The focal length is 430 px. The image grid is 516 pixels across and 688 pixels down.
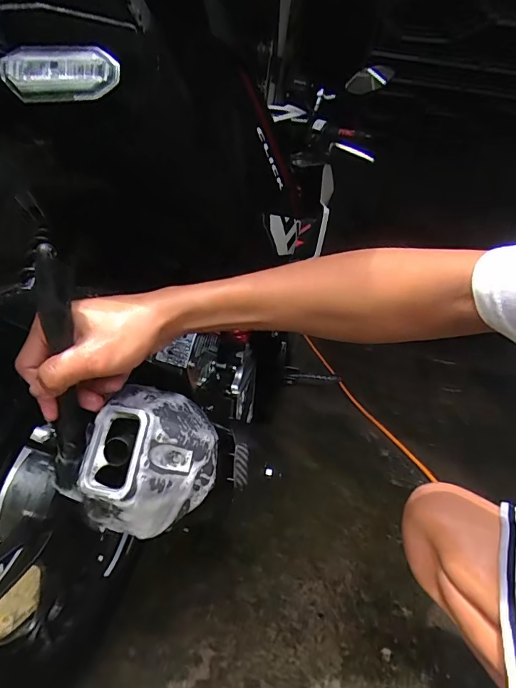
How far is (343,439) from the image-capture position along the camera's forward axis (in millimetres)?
1524

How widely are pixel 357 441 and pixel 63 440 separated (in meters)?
1.32

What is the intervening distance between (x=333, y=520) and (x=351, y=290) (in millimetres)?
874

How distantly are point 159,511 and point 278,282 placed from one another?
0.672ft

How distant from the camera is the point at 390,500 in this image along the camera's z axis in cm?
118.4

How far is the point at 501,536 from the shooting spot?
46.8cm

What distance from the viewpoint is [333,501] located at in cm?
113.5

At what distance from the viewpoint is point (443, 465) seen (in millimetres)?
1532

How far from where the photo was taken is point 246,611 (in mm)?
757

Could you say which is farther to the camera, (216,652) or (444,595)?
(216,652)

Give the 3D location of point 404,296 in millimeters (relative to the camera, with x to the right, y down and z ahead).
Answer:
(111, -36, 323)

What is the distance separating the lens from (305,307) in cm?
33.3

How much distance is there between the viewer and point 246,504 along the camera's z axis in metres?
1.02

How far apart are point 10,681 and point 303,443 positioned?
1072mm

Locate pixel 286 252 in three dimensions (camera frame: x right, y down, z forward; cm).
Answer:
(4.8, -15.6, 72.9)

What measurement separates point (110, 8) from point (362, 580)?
969 mm

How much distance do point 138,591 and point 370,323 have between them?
668mm

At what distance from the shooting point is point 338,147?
1193mm

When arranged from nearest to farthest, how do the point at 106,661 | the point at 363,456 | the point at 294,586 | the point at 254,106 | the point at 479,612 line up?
the point at 479,612, the point at 254,106, the point at 106,661, the point at 294,586, the point at 363,456

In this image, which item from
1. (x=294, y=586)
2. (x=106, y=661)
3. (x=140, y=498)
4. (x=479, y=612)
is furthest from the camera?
(x=294, y=586)

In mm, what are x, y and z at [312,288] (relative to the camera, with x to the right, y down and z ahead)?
(42, -43, 331)

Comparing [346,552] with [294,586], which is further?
[346,552]

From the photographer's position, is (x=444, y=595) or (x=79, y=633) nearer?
(x=444, y=595)
